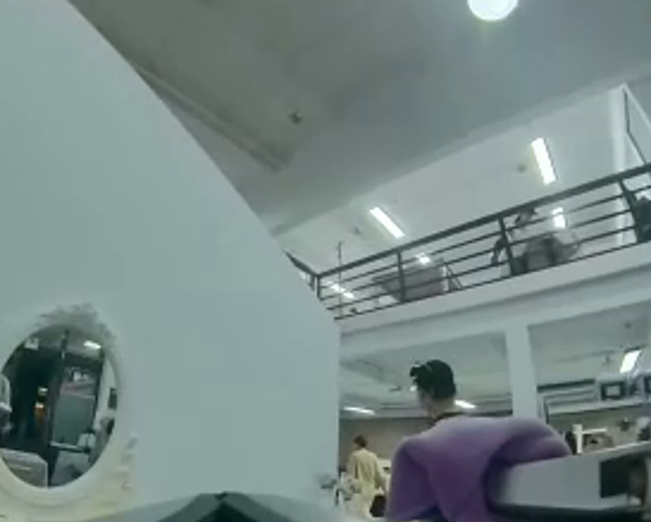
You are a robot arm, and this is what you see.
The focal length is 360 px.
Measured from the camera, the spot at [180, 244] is 1.61 m away.
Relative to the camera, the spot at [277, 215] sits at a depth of 6.23 m.
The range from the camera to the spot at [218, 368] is 1.56 m.
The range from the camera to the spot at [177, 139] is 1.84 m.
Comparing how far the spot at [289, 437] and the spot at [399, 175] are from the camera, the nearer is the spot at [289, 437].
